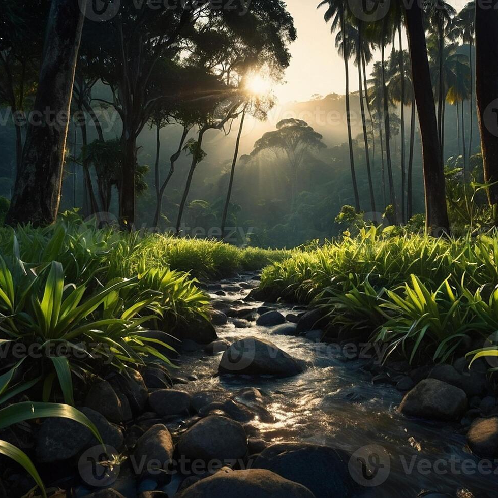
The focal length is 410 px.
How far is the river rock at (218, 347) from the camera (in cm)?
410.9
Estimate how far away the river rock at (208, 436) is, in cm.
208.6
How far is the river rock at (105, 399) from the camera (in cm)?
229.1
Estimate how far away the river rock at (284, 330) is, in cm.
504.7
